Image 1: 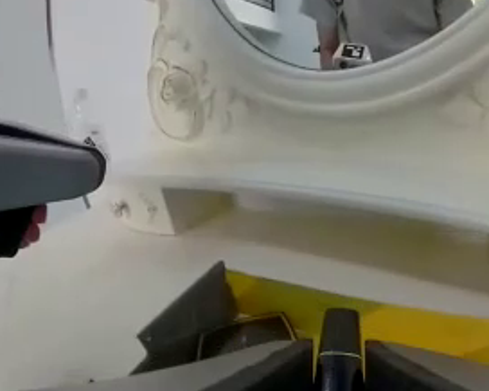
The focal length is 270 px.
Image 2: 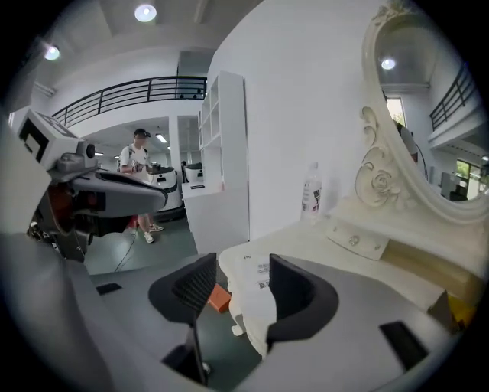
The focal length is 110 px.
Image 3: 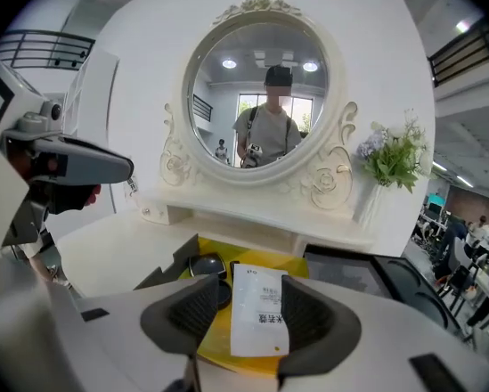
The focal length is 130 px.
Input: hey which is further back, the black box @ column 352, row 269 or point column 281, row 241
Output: point column 281, row 241
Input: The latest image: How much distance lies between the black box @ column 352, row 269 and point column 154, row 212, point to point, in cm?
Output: 54.3
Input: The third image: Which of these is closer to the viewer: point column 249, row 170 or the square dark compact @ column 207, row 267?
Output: square dark compact @ column 207, row 267
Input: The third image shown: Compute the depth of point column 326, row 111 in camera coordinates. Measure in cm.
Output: 28.9
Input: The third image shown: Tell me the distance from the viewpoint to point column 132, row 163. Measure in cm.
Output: 12.8
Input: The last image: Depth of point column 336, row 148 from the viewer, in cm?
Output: 30.6
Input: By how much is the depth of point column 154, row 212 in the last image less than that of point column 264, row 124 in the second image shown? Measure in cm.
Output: 34.3
